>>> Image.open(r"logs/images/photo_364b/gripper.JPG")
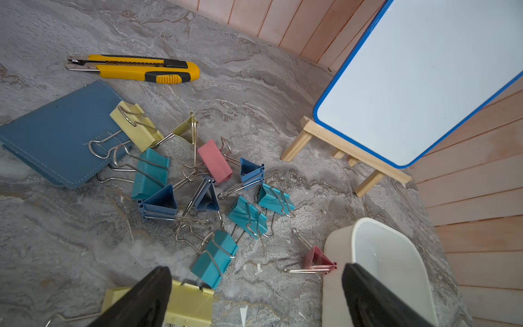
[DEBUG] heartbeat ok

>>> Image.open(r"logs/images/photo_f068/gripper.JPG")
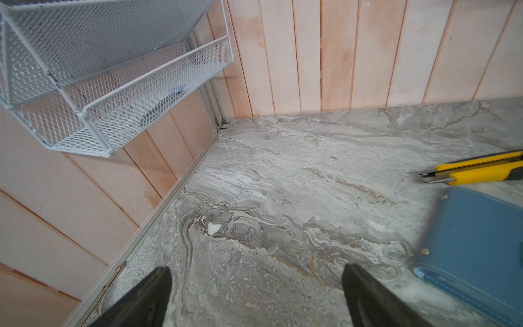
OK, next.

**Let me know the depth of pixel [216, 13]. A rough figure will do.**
42 cm

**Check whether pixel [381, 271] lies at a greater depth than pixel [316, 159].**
no

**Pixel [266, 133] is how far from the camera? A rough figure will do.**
40 cm

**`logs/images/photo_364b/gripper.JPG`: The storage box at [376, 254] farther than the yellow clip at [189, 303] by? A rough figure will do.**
16 cm

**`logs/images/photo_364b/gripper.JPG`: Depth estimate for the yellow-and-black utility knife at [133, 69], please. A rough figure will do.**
24 cm

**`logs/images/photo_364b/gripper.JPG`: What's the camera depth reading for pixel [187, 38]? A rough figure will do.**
32 cm

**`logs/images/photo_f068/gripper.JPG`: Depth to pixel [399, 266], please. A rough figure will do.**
17 cm

